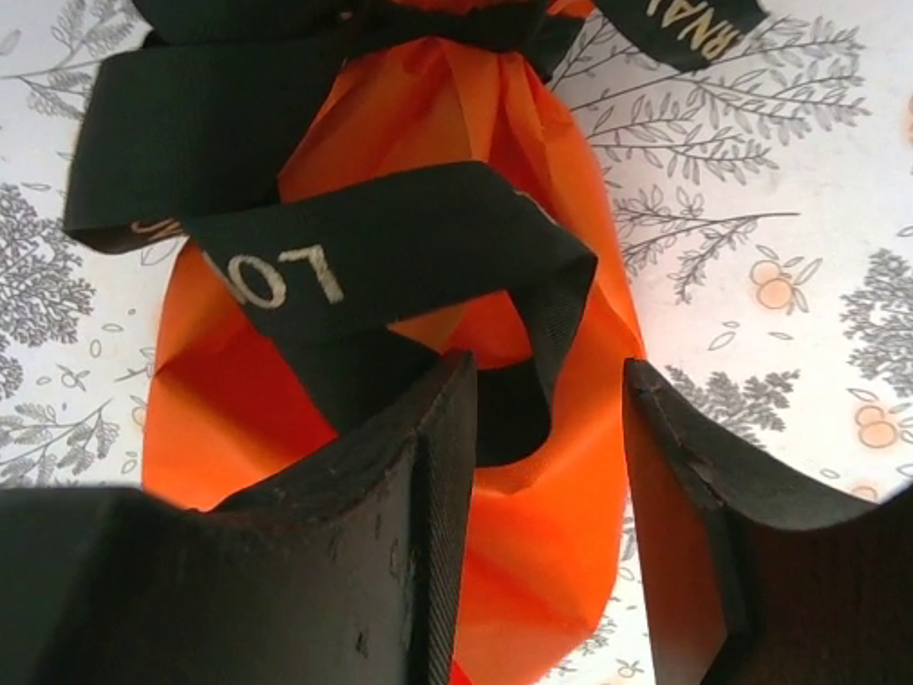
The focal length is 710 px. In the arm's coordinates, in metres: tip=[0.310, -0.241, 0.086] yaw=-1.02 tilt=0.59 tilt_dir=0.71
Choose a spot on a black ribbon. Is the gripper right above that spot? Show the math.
Black ribbon: pixel (331, 250)
Where the gripper would land: (550, 357)
Gap right in the image ≈ -0.030 m
Gap up in the image ≈ 0.034 m
Image right, in the arm's axes = (cos(yaw), sin(yaw)) = (cos(-1.02), sin(-1.02)) = (0.523, -0.852)
Image up, in the arm's axes = (-sin(yaw), cos(yaw)) = (0.852, 0.523)
Move = gap right · image right + gap up · image up = -0.030 · (0.523, -0.852) + 0.034 · (0.852, 0.523) = (0.013, 0.043) m
New position = tip + move = (0.310, -0.241) + (0.013, 0.043) = (0.323, -0.198) m
Length of the move = √(0.013² + 0.043²) = 0.045 m
Lined up (within 0.02 m)? 0.045 ≥ 0.02, so no
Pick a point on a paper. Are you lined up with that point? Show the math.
Paper: pixel (422, 109)
Where the gripper would land: (550, 357)
Gap right in the image ≈ -0.027 m
Gap up in the image ≈ 0.052 m
Image right, in the arm's axes = (cos(yaw), sin(yaw)) = (cos(-1.02), sin(-1.02)) = (0.523, -0.852)
Image up, in the arm's axes = (-sin(yaw), cos(yaw)) = (0.852, 0.523)
Move = gap right · image right + gap up · image up = -0.027 · (0.523, -0.852) + 0.052 · (0.852, 0.523) = (0.030, 0.050) m
New position = tip + move = (0.310, -0.241) + (0.030, 0.050) = (0.340, -0.191) m
Length of the move = √(0.030² + 0.050²) = 0.058 m
Lined up (within 0.02 m)? 0.058 ≥ 0.02, so no
